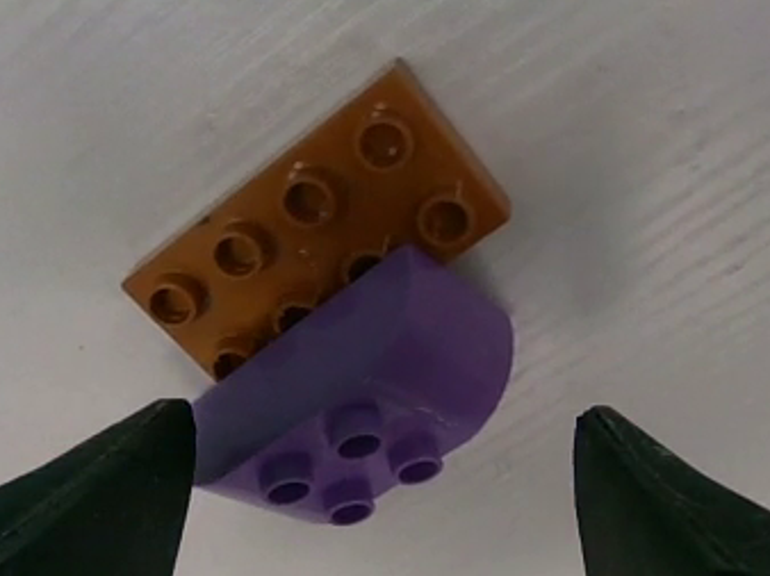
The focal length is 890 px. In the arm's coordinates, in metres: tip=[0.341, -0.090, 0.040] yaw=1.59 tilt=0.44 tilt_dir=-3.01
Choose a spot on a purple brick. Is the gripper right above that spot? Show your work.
Purple brick: pixel (356, 404)
Spot straight below the gripper: (376, 422)
Gap right in the picture ≈ -0.002 m
Gap up in the picture ≈ 0.007 m
Picture right, in the arm's axes = (cos(yaw), sin(yaw)) = (cos(1.59), sin(1.59)) = (-0.019, 1.000)
Picture up, in the arm's axes = (-sin(yaw), cos(yaw)) = (-1.000, -0.019)
Move = gap right × picture right + gap up × picture up = -0.002 × (-0.019, 1.000) + 0.007 × (-1.000, -0.019) = (-0.007, -0.002) m
New position = tip + move = (0.341, -0.090) + (-0.007, -0.002) = (0.334, -0.092) m
Length of the move = √((-0.007)² + (-0.002)²) = 0.007 m
Lined up (within 0.02 m)? 0.007 < 0.02, so yes
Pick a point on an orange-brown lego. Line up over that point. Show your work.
Orange-brown lego: pixel (386, 176)
Spot straight below the gripper: (376, 422)
Gap right in the picture ≈ 0.002 m
Gap up in the picture ≈ 0.038 m
Picture right, in the arm's axes = (cos(yaw), sin(yaw)) = (cos(1.59), sin(1.59)) = (-0.019, 1.000)
Picture up, in the arm's axes = (-sin(yaw), cos(yaw)) = (-1.000, -0.019)
Move = gap right × picture right + gap up × picture up = 0.002 × (-0.019, 1.000) + 0.038 × (-1.000, -0.019) = (-0.038, 0.001) m
New position = tip + move = (0.341, -0.090) + (-0.038, 0.001) = (0.303, -0.089) m
Length of the move = √((-0.038)² + 0.001²) = 0.038 m
Lined up to begin with (within 0.02 m)? 0.038 ≥ 0.02, so no
